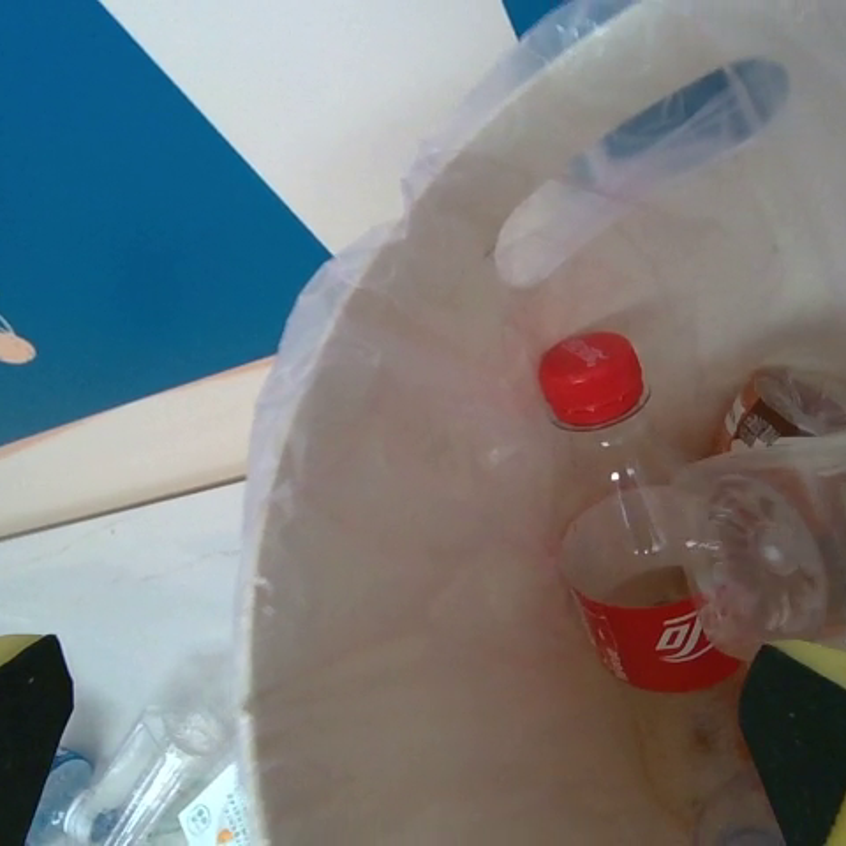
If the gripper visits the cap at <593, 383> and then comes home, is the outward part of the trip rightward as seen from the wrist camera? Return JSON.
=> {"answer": "yes"}
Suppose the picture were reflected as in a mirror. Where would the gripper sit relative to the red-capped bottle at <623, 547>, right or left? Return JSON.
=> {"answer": "right"}
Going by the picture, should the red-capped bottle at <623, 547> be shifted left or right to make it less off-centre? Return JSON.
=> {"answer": "left"}
